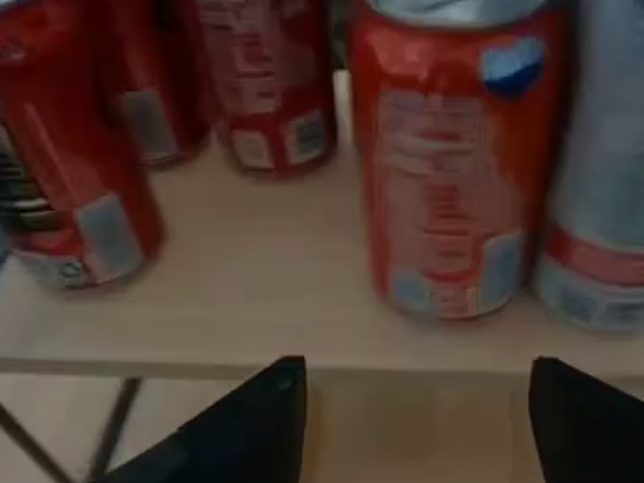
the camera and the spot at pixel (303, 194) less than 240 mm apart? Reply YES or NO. NO
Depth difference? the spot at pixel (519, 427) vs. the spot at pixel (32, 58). 149 mm
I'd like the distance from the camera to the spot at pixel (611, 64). 163 mm
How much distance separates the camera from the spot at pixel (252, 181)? 323 mm
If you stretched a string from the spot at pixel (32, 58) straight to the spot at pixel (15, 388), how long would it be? 297 mm
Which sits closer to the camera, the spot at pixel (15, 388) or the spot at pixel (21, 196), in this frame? the spot at pixel (21, 196)
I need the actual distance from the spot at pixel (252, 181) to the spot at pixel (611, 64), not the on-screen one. 198 mm
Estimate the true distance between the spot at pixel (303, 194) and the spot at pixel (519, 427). 193 mm
